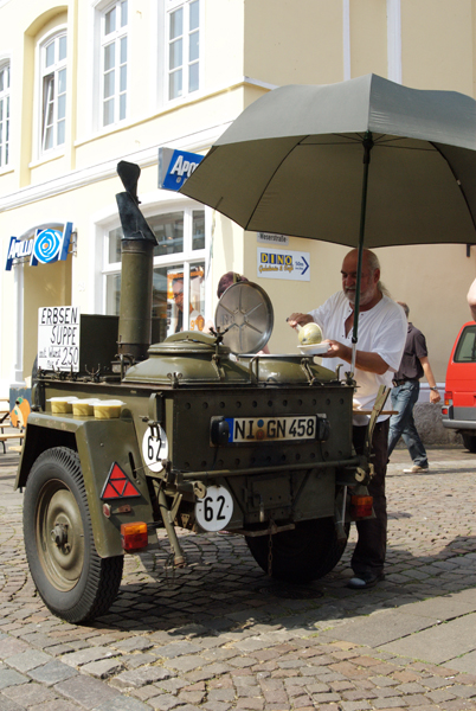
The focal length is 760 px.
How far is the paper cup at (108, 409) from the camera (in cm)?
378.3
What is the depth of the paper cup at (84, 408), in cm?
390.2
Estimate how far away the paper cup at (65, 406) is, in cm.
410.9
